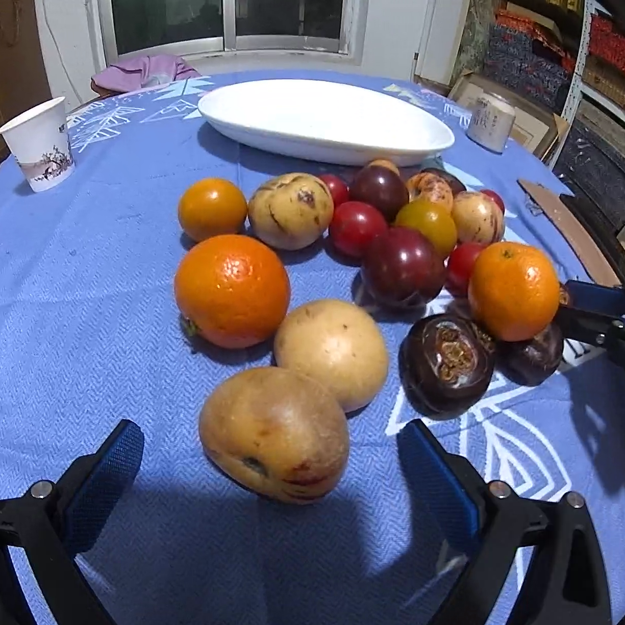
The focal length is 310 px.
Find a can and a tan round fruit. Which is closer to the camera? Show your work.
Can: at (493, 116), depth ~ 27.2 cm
Tan round fruit: at (271, 427), depth ~ 7.6 cm
Depths: 7.6 < 27.2
Closer to the camera: tan round fruit
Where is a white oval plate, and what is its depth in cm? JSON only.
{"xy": [317, 120], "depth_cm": 27.9}
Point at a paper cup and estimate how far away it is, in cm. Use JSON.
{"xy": [36, 136], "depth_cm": 17.8}
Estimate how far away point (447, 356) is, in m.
0.11
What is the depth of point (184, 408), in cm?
11.7
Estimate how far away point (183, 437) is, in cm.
11.0
